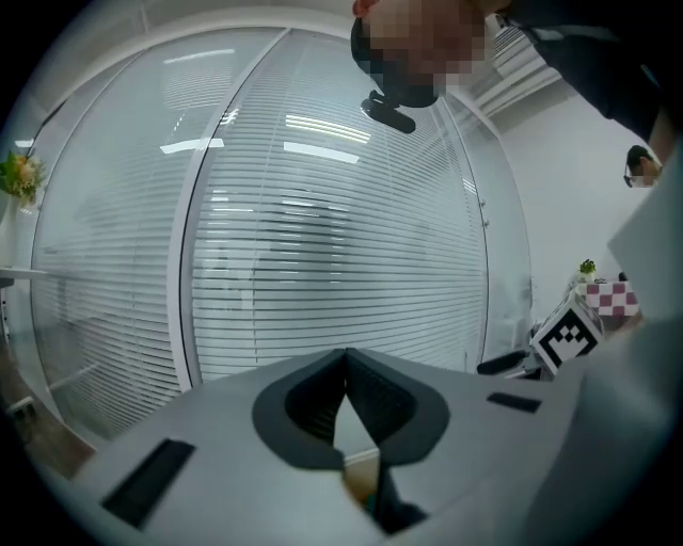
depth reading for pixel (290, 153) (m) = 0.309
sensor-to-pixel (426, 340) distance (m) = 0.441
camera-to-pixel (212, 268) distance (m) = 0.275
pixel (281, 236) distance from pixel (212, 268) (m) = 0.156
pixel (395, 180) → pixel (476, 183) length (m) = 0.498
